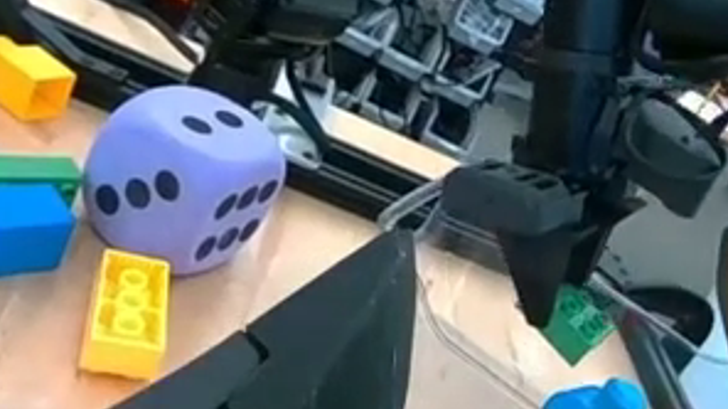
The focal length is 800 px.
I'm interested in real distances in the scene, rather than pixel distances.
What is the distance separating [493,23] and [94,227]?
1836 mm

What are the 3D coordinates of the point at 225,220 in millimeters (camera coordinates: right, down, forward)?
(-74, 8, 458)

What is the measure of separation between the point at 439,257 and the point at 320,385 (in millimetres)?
561

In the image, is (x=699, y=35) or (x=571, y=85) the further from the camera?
(x=571, y=85)

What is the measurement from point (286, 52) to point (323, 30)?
36 millimetres

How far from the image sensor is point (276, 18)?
0.53m

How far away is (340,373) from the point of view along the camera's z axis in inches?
2.90

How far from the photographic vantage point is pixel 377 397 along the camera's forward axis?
8.7cm

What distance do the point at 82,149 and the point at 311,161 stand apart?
15.9 cm

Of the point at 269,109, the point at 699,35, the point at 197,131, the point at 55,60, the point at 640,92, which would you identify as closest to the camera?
the point at 699,35

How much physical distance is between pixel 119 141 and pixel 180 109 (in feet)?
0.12

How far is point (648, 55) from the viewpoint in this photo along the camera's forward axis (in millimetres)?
393

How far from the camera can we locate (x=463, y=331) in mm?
548

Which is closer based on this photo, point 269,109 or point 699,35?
point 699,35

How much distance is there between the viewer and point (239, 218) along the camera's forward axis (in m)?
0.47

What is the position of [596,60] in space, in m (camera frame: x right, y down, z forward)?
(0.119, -0.073, 0.389)

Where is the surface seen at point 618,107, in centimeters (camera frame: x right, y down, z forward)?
(13.2, -5.0, 39.4)

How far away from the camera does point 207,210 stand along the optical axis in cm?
43.9

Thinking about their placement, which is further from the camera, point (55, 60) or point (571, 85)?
point (55, 60)

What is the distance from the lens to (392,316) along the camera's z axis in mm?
90

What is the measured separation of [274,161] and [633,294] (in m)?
0.35

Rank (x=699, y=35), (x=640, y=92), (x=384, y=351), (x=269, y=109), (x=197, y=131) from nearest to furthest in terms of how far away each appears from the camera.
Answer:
(x=384, y=351) → (x=699, y=35) → (x=640, y=92) → (x=197, y=131) → (x=269, y=109)

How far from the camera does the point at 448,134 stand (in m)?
2.31
